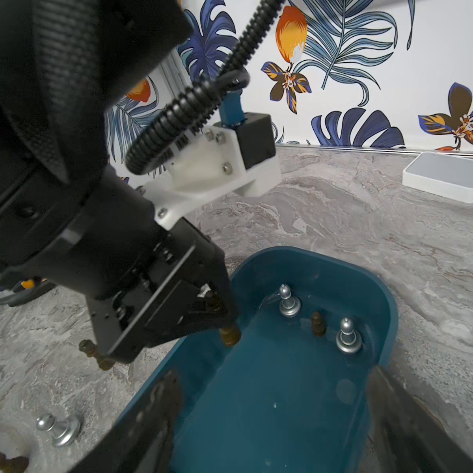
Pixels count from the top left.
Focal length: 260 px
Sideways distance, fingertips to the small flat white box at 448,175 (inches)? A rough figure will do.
right by 10 inches
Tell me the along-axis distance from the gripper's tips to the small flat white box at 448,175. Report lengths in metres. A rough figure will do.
0.32 metres
